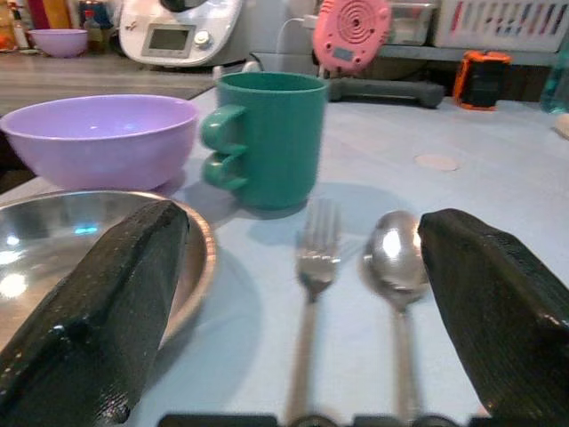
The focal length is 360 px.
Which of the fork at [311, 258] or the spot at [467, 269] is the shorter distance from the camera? The spot at [467, 269]
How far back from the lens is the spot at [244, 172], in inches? 9.7 in
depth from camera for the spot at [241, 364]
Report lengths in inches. 6.3 in
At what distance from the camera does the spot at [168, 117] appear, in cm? 33.0 cm
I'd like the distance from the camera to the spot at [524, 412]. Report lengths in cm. 6.2 cm
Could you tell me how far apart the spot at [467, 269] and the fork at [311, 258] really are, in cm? 14.2 cm
